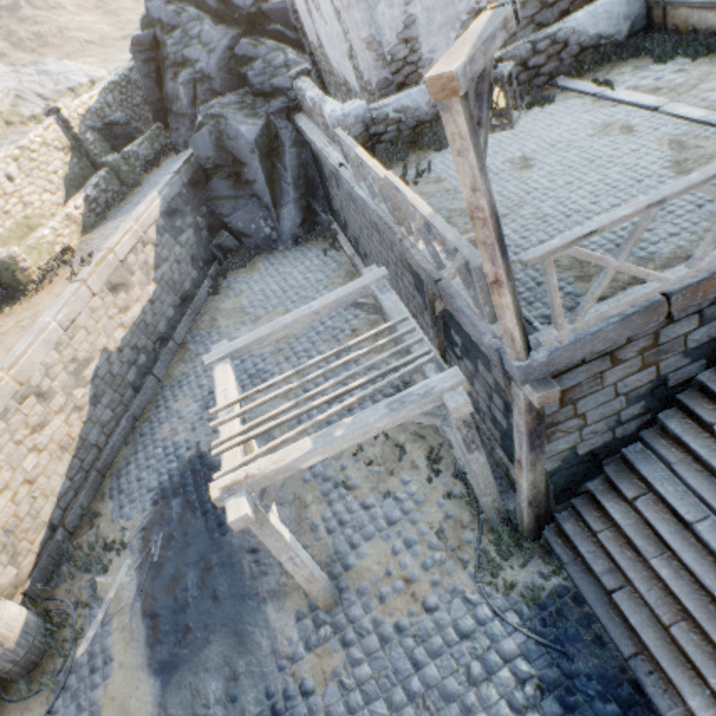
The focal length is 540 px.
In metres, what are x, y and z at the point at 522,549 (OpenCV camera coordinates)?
(2.18, 2.57, 7.58)

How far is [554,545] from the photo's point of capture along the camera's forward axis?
7.49m

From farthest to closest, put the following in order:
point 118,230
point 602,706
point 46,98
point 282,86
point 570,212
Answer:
point 46,98
point 282,86
point 118,230
point 570,212
point 602,706

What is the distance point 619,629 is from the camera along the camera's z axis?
6557mm

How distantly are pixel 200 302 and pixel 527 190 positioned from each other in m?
11.5

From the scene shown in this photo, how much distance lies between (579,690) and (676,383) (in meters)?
3.67

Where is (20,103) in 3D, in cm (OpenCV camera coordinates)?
(-1505, -1138, 2231)

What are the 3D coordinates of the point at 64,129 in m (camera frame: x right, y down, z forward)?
(-9.82, -7.63, 16.86)

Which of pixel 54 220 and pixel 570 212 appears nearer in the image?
pixel 570 212

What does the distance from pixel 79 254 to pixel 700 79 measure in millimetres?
14591

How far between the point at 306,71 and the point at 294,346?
27.7 ft

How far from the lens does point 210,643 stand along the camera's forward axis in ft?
27.3

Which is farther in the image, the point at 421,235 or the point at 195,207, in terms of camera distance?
the point at 195,207

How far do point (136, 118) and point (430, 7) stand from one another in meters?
14.8

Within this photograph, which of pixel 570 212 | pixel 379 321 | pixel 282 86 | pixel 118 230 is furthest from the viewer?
pixel 282 86

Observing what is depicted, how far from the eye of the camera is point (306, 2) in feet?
43.2

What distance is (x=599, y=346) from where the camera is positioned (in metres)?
5.81

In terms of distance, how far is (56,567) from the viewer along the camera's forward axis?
10.7m

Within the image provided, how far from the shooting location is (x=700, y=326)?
6.20 m

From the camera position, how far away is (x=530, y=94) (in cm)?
1074

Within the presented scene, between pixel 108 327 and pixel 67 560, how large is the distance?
5532mm

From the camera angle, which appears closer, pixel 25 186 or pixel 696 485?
pixel 696 485

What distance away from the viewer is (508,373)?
6.18 meters
